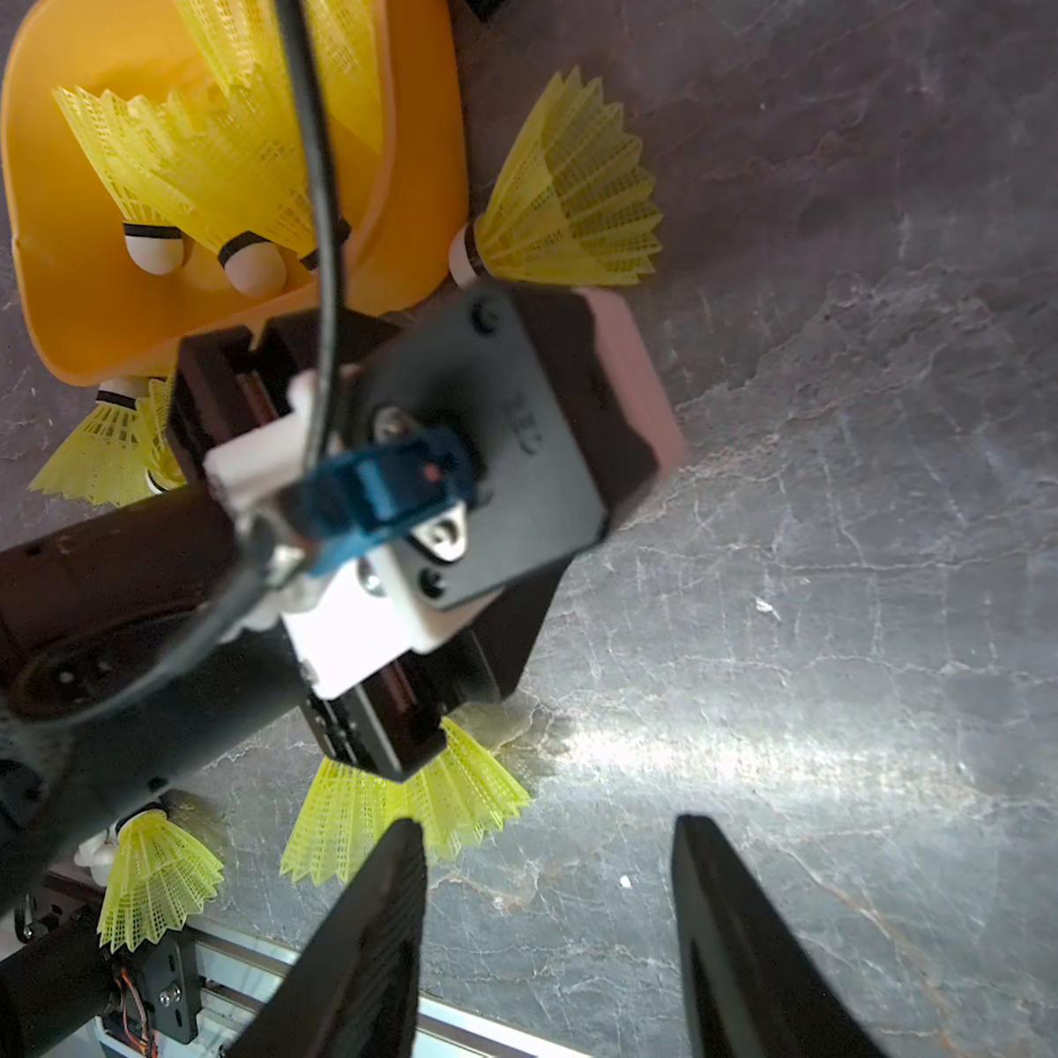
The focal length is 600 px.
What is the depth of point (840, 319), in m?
0.197
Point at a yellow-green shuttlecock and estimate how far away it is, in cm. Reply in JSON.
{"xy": [460, 795], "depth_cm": 23.5}
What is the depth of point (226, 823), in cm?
36.7
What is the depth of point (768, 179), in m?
0.203
